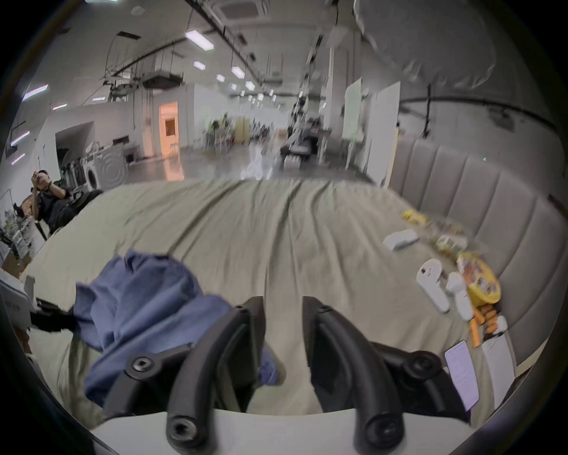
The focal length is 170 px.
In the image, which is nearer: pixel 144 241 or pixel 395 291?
pixel 395 291

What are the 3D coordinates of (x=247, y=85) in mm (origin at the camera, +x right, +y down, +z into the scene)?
(-1501, -5860, 5183)

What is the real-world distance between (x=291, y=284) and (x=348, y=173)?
11.310 ft

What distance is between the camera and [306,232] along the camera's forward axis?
0.457 metres

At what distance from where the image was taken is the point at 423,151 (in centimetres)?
53.4

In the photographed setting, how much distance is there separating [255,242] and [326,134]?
150.07 inches

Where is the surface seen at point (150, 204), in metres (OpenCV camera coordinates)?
(-0.579, -0.101, 0.572)

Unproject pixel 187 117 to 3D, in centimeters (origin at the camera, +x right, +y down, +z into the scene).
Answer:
(-381.7, -434.3, 497.4)

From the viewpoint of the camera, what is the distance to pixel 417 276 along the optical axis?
31.6 centimetres

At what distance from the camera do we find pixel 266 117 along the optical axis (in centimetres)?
579.5

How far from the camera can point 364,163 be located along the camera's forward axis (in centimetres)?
307.6

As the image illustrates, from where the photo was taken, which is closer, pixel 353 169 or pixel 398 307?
pixel 398 307

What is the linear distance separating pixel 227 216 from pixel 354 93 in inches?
162.26

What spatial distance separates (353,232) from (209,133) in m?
6.908

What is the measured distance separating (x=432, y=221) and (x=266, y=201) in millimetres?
686

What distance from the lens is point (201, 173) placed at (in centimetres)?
307.1

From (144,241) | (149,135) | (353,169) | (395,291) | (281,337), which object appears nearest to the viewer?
(281,337)

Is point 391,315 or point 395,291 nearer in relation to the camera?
point 391,315

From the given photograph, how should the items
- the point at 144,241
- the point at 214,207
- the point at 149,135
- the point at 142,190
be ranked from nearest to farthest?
the point at 144,241 → the point at 214,207 → the point at 142,190 → the point at 149,135

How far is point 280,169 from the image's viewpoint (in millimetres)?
3140

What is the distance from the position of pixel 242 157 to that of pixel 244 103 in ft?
11.203

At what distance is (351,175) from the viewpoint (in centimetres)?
311.6

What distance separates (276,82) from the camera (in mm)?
5148
